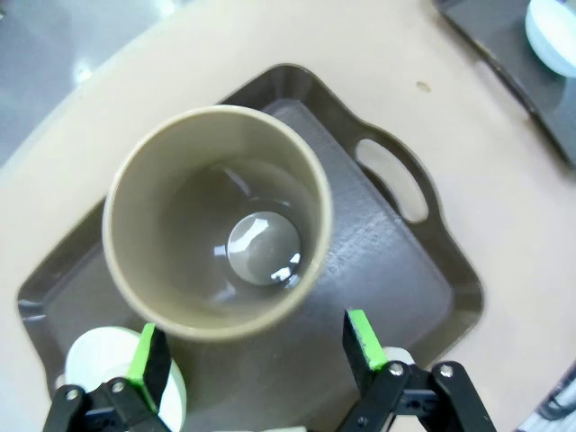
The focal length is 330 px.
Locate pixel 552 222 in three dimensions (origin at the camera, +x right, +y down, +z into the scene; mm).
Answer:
(283, 0, 257)

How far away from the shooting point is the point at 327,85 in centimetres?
29.3

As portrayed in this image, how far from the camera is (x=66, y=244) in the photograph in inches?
10.59

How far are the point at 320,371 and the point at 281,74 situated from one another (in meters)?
0.260

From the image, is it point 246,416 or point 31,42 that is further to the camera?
point 31,42

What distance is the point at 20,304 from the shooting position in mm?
266

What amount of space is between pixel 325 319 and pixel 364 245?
0.069m

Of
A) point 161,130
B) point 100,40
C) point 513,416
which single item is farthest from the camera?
point 100,40

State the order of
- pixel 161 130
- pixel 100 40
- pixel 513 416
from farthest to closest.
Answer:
1. pixel 100 40
2. pixel 513 416
3. pixel 161 130

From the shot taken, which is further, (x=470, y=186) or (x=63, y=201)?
(x=63, y=201)

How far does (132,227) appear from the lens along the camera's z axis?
13.3 cm

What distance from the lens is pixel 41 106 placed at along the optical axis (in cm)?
133.8

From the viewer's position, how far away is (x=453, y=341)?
230 millimetres

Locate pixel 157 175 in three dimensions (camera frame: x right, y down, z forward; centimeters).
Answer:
(-5.7, -2.2, 14.3)

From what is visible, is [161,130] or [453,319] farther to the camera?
[453,319]

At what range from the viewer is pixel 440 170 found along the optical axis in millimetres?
274

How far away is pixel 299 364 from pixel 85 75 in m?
1.708

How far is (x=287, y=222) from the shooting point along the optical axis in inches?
10.71

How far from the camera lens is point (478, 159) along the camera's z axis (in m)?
0.272

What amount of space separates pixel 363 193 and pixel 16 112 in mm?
2013

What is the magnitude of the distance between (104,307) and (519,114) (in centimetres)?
47.4

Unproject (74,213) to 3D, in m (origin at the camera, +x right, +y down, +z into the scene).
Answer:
(-0.220, -0.010, 0.299)

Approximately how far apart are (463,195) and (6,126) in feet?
6.988
